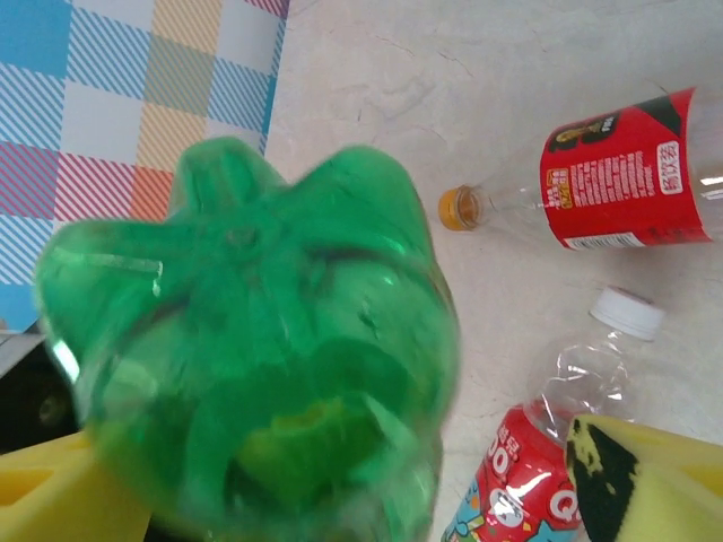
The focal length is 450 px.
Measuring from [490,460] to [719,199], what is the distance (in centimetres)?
17.1

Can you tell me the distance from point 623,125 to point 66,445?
0.232 m

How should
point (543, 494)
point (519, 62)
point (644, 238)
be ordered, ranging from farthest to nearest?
point (519, 62) > point (543, 494) > point (644, 238)

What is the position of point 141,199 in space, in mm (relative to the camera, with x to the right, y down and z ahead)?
(-299, -102, 616)

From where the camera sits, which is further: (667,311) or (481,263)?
(481,263)

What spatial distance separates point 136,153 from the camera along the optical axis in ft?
1.966

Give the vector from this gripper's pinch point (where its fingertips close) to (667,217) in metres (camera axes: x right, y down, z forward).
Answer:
(0.131, -0.058, 0.094)

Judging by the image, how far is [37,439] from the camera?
0.125m

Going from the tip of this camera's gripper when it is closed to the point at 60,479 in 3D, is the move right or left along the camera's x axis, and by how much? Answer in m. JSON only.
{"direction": "left", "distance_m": 0.046}

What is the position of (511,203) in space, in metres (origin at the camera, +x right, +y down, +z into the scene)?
(0.112, -0.050, 0.320)

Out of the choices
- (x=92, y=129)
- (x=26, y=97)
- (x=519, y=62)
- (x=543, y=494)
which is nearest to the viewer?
(x=543, y=494)

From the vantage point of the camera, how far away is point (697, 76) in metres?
0.234

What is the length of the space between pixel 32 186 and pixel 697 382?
0.673m

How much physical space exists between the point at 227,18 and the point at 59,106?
10.12 inches

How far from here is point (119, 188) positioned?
1.958ft

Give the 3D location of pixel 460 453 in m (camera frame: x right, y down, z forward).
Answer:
(0.080, 0.140, 0.341)

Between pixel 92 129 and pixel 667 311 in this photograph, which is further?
pixel 92 129

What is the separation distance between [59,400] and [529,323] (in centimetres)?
26.9

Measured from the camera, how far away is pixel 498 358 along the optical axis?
320 millimetres

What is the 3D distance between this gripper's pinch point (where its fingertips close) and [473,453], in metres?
0.274

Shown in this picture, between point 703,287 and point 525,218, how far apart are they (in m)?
0.113

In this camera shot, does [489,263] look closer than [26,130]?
Yes

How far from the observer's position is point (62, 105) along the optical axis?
539mm

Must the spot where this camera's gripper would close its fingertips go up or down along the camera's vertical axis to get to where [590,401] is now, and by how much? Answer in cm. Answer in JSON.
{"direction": "down", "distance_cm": 4.3}

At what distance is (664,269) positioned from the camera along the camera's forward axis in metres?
0.241

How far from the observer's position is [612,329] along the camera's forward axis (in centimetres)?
24.0

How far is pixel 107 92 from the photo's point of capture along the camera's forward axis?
1.850 ft
